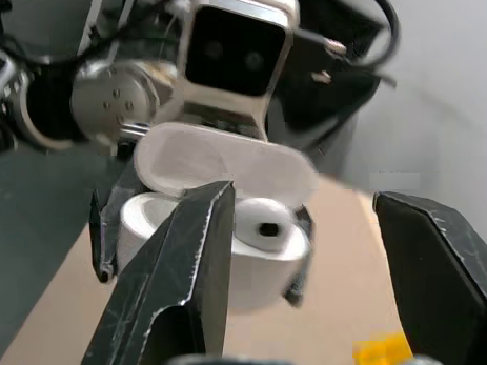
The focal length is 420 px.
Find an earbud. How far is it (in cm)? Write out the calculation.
Pixel: (265, 222)
Endpoints: (263, 250), (266, 199)
Size in the image = √((266 − 263)² + (250 − 199)²) = 51 px
True size ≈ 1.5 cm
Distance = focal length × true size ÷ size in the image = 420 × 1.5 ÷ 51 = 12.4 cm
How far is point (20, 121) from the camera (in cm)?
30.2
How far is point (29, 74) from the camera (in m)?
0.300
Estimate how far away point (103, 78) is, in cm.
27.7
